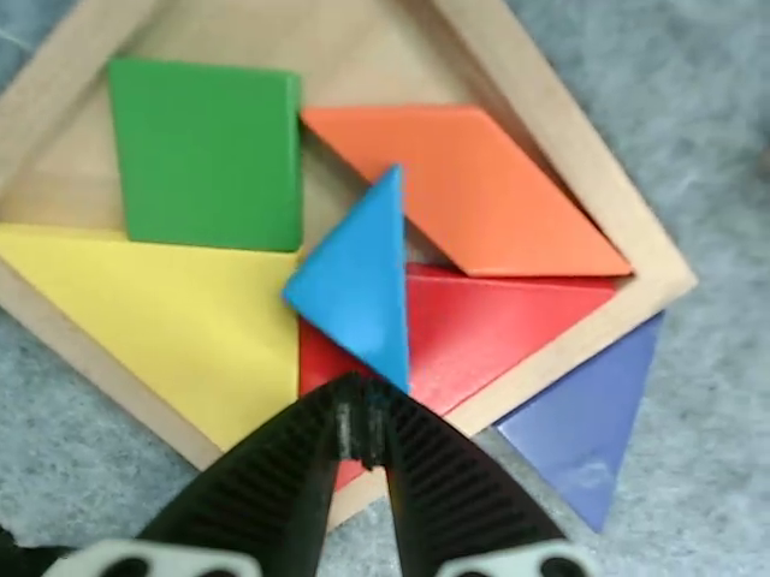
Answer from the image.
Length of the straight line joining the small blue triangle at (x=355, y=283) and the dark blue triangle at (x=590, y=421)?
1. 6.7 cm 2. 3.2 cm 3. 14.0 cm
1.
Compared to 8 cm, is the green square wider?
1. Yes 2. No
2.
